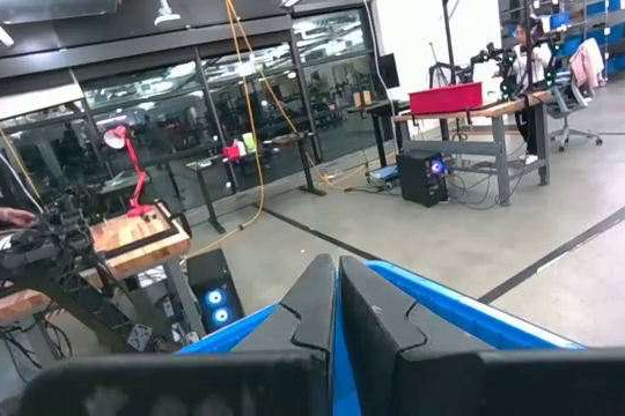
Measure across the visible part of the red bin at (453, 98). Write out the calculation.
Actual size: about 66.5 cm
Opposite edges: (409, 104), (482, 95)
Size in pixels = sqrt((482 - 409)^2 + (104 - 95)^2) = 74 px
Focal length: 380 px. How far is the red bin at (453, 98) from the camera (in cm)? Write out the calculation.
Depth = focal length * actual size / size in pixels = 380 * 66.5 / 74 = 341.5 cm
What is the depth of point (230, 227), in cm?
454.4
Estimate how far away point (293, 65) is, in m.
5.319
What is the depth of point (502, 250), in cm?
259.4
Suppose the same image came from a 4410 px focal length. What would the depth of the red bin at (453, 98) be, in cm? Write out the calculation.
Depth = focal length * actual size / size in pixels = 4410 * 66.5 / 74 = 3963.0 cm
